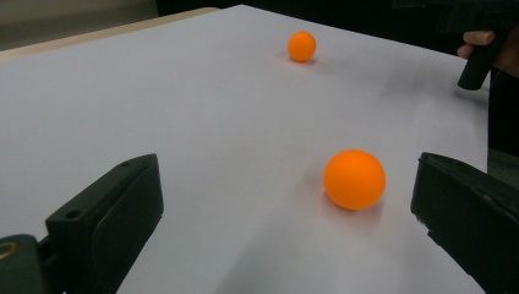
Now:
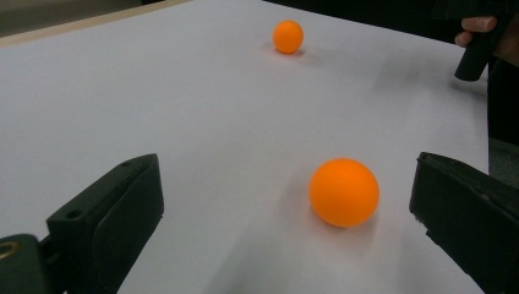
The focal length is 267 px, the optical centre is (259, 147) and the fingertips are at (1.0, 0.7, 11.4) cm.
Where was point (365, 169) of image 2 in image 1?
[373, 159]
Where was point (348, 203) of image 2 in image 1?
[358, 187]
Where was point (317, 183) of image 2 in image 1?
[330, 171]
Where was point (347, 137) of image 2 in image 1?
[356, 137]
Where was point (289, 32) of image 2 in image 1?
[303, 42]
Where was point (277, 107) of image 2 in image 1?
[291, 109]
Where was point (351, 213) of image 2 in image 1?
[361, 197]
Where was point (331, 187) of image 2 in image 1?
[344, 173]
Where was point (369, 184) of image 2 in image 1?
[377, 172]
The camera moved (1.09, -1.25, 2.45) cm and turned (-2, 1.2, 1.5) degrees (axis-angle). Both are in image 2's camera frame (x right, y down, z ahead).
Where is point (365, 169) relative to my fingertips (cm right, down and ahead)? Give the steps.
Same point in image 1: (373, 159)
Lens distortion: small
Corrected for the turn = (373, 159) rotated by (2, -1.2, -1.5) degrees = (367, 147)
Shift in y = 147 - 169 = -22 px
Pixels from centre = 147 - 147 = 0 px
Depth = (focal length · move down - pixels from centre · move ahead) / shift = (267 · (-1.25) - 0 · 2.45) / (-22) = (-333.75 - 0) / (-22) = -333.75 / (-22) = 15.2 cm
Right of the camera = (x - centre x) · depth / focal length = (365 - 259) · 15.2 / 267 = 6.0 cm
Down from the camera = (y - centre y) · depth / focal length = (169 - 147) · 15.2 / 267 = 1.3 cm
From the fingertips = (right, down, depth) - fingertips = (6.0, 1.3, 15.2) - (1.0, 0.7, 11.4) = (5.0, 0.6, 3.8) cm
Between the fingers? no
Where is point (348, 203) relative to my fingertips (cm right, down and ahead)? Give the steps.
Same point in image 1: (358, 187)
Lens distortion: small
Corrected for the turn = (358, 187) rotated by (2, -1.2, -1.5) degrees = (352, 175)
Shift in y = 175 - 203 = -28 px
Pixels from centre = 175 - 147 = 28 px
Depth = (focal length · move down - pixels from centre · move ahead) / shift = (267 · (-1.25) - 28 · 2.45) / (-28) = (-333.75 - 68.6) / (-28) = -402.35 / (-28) = 14.4 cm
Right of the camera = (x - centre x) · depth / focal length = (348 - 259) · 14.4 / 267 = 4.8 cm
Down from the camera = (y - centre y) · depth / focal length = (203 - 147) · 14.4 / 267 = 3.0 cm
From the fingertips = (right, down, depth) - fingertips = (4.8, 3.0, 14.4) - (1.0, 0.7, 11.4) = (3.8, 2.3, 3.0) cm
Between the fingers? no
